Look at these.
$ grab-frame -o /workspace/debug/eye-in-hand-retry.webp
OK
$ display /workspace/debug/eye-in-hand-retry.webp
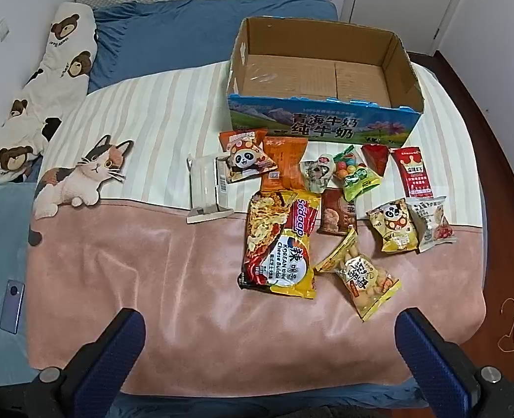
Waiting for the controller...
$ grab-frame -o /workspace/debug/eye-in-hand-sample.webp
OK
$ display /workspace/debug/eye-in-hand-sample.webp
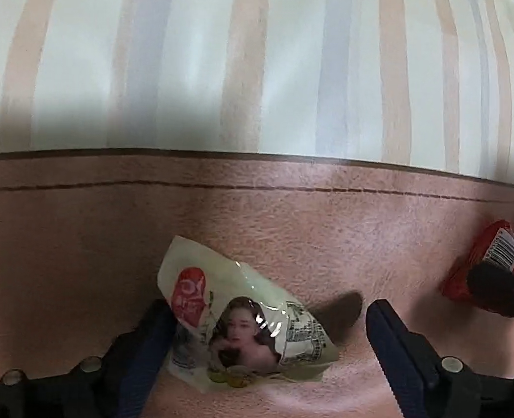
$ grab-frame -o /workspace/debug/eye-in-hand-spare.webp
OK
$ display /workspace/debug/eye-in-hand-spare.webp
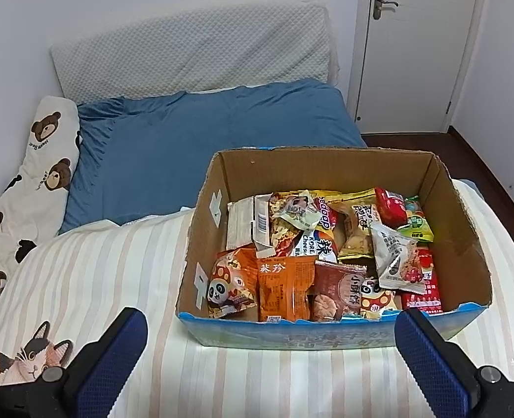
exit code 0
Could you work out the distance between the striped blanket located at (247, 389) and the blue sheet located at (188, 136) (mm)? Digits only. 874
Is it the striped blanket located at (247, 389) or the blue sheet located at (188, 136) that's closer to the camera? striped blanket
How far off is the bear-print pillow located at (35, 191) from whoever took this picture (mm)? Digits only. 806
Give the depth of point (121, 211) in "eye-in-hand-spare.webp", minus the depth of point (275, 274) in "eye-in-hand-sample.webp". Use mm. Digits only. 726
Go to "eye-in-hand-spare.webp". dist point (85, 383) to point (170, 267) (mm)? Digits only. 288
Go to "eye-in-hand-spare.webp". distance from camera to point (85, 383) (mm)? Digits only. 65
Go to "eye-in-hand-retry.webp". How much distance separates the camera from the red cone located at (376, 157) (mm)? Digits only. 544
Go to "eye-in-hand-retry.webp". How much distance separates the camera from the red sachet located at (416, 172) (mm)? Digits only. 529
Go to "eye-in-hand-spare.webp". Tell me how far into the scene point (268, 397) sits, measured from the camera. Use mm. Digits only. 250
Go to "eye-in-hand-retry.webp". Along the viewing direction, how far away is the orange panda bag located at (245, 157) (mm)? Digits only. 523
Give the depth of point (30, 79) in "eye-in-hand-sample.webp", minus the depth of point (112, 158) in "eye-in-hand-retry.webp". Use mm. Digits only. -469
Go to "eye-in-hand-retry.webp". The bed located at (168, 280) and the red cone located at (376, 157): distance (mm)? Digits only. 435
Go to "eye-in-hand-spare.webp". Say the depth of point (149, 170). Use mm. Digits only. 899
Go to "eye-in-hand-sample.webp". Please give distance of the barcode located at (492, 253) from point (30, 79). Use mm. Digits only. 148
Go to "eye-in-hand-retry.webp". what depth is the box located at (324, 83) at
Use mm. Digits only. 625
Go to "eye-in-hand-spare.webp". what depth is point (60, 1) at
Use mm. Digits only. 851
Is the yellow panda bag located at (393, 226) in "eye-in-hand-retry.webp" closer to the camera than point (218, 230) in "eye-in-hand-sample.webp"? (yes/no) no
